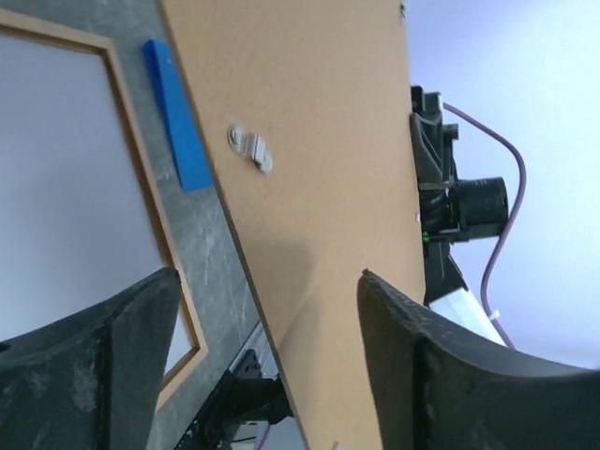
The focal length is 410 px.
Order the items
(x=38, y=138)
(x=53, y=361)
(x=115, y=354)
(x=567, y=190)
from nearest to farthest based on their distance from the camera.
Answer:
(x=53, y=361) < (x=115, y=354) < (x=38, y=138) < (x=567, y=190)

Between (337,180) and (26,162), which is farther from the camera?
(26,162)

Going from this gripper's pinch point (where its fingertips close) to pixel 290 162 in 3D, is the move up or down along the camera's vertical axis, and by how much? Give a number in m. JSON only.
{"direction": "up", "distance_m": 0.041}

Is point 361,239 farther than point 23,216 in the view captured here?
No

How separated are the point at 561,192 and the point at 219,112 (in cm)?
75.5

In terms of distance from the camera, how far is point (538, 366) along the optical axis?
65 mm

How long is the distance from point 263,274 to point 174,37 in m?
0.072

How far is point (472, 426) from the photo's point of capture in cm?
6.0

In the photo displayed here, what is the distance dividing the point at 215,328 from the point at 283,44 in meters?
0.556

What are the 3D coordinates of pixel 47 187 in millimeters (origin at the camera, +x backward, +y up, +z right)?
(-389, 37, -251)

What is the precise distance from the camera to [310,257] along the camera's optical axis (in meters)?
0.165

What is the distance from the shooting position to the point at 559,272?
74.5 centimetres

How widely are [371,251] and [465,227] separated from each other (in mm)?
259

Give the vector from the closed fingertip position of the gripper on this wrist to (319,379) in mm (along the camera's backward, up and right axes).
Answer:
(-23, -47, 20)

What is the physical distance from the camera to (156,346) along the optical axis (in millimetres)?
118

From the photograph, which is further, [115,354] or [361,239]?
[361,239]

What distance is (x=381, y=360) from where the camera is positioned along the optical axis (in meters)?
0.111

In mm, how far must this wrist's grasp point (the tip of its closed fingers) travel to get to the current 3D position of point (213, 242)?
549

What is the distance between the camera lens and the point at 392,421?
10.0 centimetres

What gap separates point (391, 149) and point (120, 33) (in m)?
0.452

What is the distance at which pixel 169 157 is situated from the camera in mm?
602

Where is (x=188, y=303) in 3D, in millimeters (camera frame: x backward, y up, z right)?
(-555, -109, -154)

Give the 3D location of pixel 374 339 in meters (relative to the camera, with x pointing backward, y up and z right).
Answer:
(-0.119, -0.034, 0.022)

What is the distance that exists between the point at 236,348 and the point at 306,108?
0.597 metres

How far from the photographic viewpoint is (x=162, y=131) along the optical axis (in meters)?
0.600

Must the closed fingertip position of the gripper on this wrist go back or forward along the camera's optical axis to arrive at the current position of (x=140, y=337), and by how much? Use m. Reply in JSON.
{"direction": "back", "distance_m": 0.044}

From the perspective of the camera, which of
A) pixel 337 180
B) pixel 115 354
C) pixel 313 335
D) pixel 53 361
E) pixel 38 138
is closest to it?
pixel 53 361
